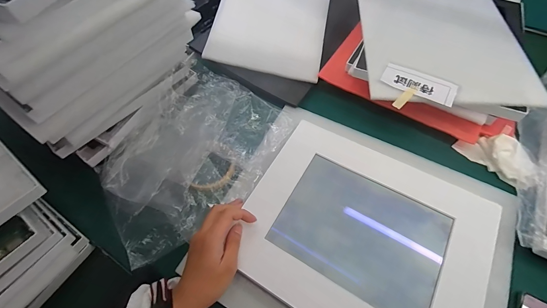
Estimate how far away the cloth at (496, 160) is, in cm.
45.0
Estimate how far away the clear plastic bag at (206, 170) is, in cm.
47.2
